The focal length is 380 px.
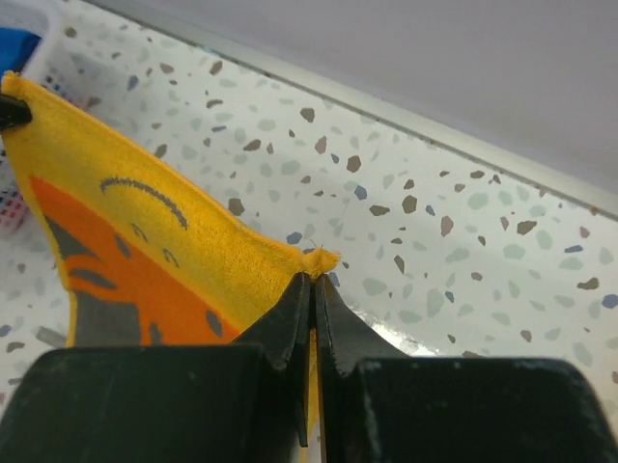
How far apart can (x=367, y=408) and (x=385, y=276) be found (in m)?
0.338

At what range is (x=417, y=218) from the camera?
37.3 cm

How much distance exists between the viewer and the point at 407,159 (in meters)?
0.390

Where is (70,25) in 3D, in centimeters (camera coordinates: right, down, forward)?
(-31.4, -27.1, 47.9)

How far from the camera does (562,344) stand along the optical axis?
1.091ft

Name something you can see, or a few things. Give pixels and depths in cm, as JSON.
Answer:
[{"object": "towel", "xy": [145, 241], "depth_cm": 22.4}]

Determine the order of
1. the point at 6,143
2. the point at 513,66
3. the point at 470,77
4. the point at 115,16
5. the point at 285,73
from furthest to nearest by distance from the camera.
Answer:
the point at 115,16 > the point at 285,73 > the point at 470,77 > the point at 513,66 > the point at 6,143

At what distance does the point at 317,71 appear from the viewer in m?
0.427

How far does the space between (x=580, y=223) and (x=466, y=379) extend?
0.404 meters

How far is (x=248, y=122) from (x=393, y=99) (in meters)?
0.159

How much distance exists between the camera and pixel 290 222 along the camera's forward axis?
38.5cm

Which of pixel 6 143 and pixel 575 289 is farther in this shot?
pixel 575 289

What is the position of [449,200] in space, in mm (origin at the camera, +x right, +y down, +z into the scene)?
(131, -37, 375)

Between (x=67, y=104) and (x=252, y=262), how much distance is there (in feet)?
0.528

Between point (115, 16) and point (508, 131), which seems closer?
point (508, 131)

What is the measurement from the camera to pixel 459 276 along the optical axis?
0.356 metres

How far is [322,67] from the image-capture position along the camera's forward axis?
42.1 cm

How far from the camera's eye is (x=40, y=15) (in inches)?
14.11
